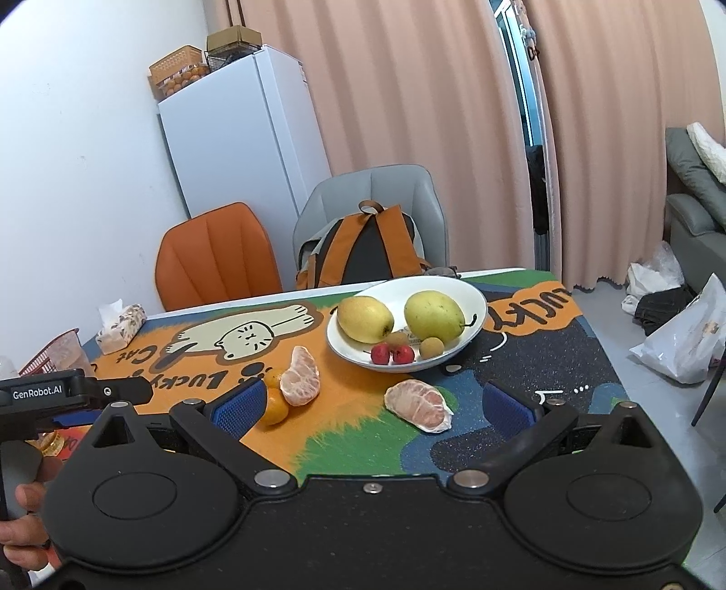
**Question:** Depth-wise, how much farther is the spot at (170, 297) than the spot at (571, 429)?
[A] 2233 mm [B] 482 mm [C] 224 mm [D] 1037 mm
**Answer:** D

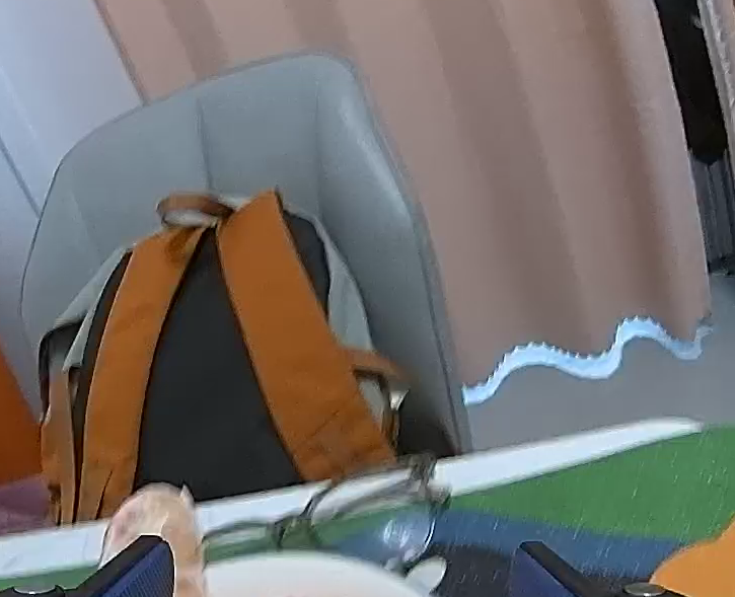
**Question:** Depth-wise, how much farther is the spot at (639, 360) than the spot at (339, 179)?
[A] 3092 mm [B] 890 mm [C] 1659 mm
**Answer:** B

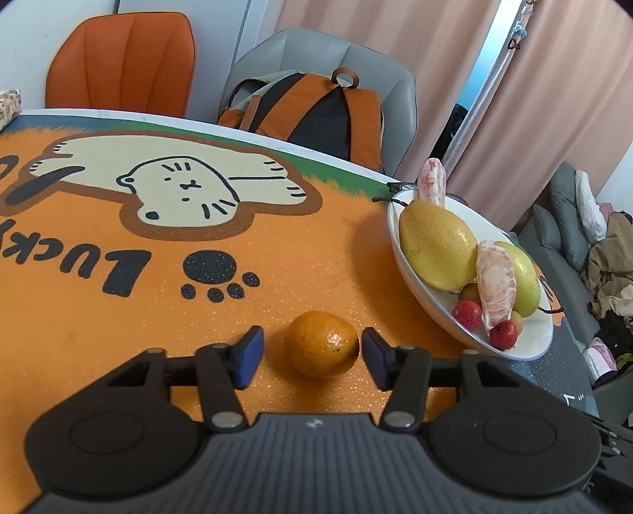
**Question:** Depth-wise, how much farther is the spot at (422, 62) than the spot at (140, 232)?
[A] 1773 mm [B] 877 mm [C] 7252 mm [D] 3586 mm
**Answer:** B

